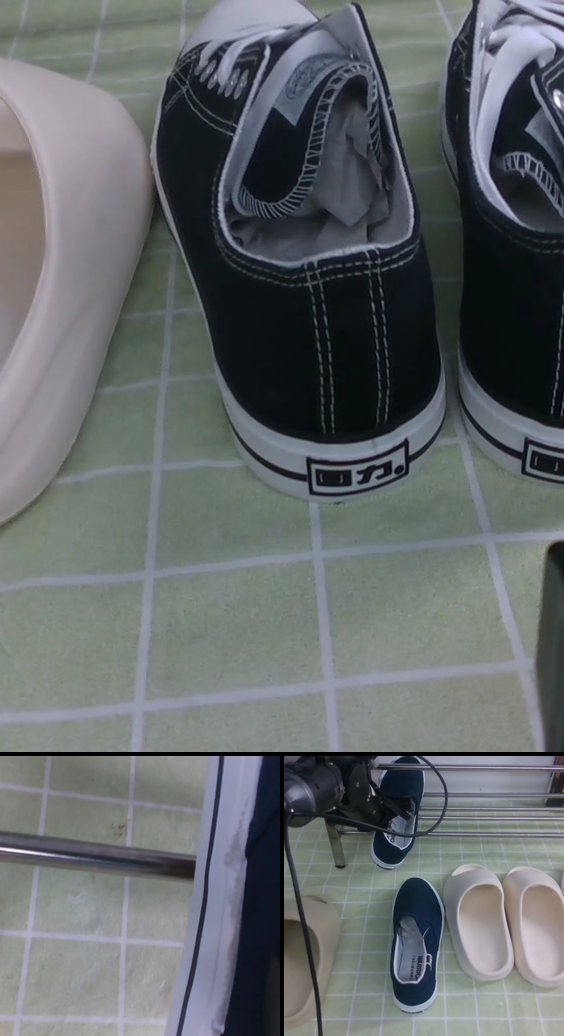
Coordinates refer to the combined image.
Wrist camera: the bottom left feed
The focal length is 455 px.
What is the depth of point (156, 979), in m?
0.23
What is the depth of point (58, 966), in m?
0.23
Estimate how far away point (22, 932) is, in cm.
22.8
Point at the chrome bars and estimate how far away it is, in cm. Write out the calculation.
Location: (80, 855)
Edge pixels: (78, 869), (82, 841)
Apparent span = √((82 − 78)² + (869 − 841)²) = 28 px
True span ≈ 1.1 cm
Distance = focal length × true span / apparent span = 455 × 1.1 / 28 = 17.9 cm
